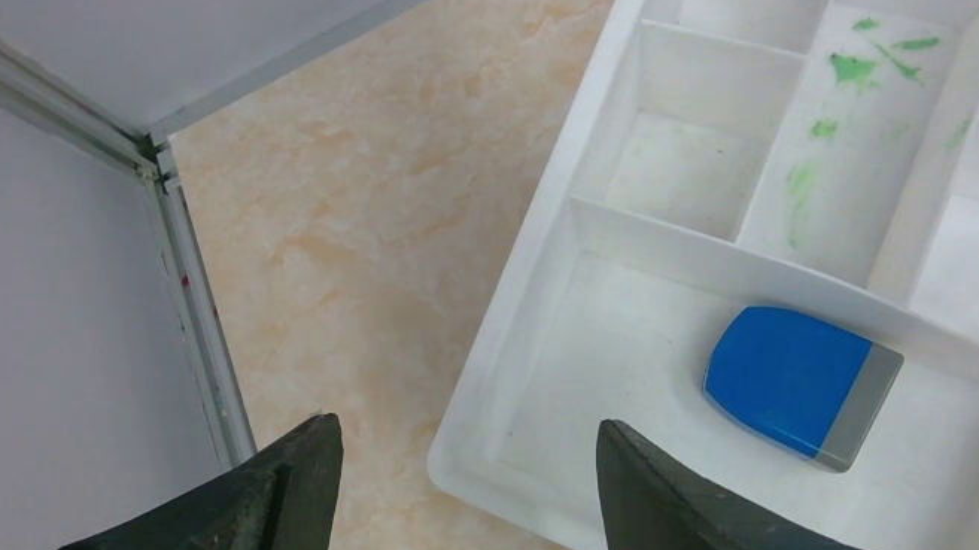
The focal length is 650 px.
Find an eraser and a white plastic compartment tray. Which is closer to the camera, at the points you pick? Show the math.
Eraser: pixel (802, 376), depth ≈ 20.8 cm
White plastic compartment tray: pixel (818, 158), depth ≈ 23.6 cm
Depths: 20.8 < 23.6
Closer: eraser
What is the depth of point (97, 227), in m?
0.527
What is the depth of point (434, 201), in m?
0.496
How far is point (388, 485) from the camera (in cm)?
47.0
